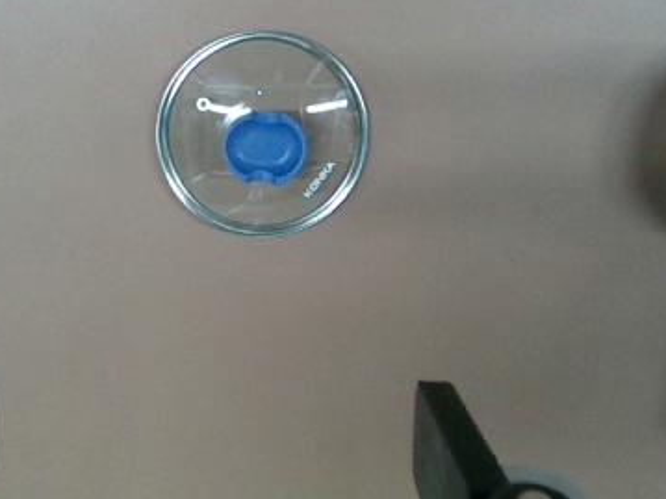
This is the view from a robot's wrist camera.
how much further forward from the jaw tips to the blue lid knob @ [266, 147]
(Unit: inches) ~14.6in
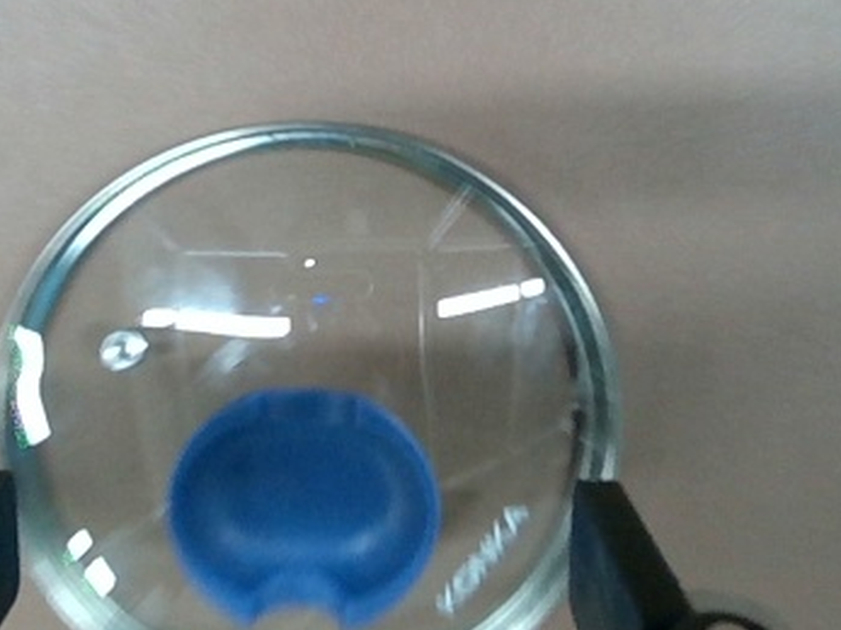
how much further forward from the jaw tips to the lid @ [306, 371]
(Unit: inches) ~3.9in
